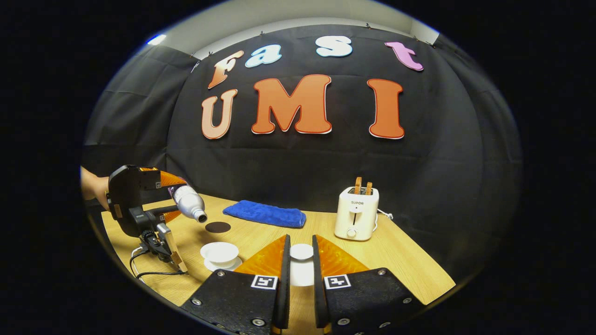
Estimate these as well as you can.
| farther from viewpoint the spot at pixel (261, 123) vs the coaster at (218, 227) | spot at pixel (261, 123) |
| the spot at pixel (267, 230) depth from viewpoint (mm) | 509 |
| the spot at pixel (313, 161) depth (from camera) (mm) | 645 |
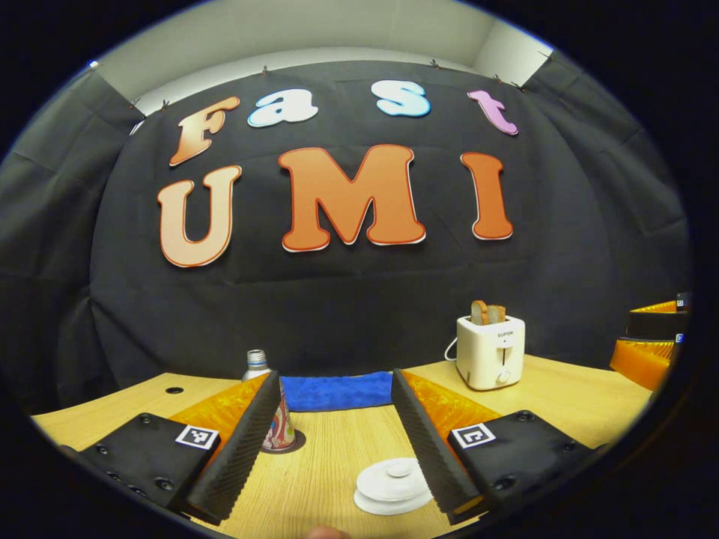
| farther from viewpoint the spot at pixel (461, 187) vs the bottle at (256, 364) | spot at pixel (461, 187) |
| the spot at pixel (377, 240) depth from viewpoint (mm) | 596 |
| the spot at pixel (503, 367) depth (from camera) (mm) | 404 |
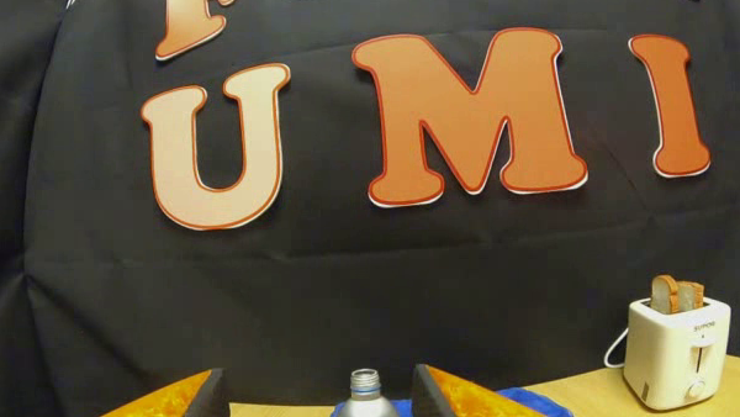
| the spot at pixel (14, 27) depth from viewpoint (mm) | 565 |
| the spot at pixel (329, 74) depth (from camera) (mm) | 637 |
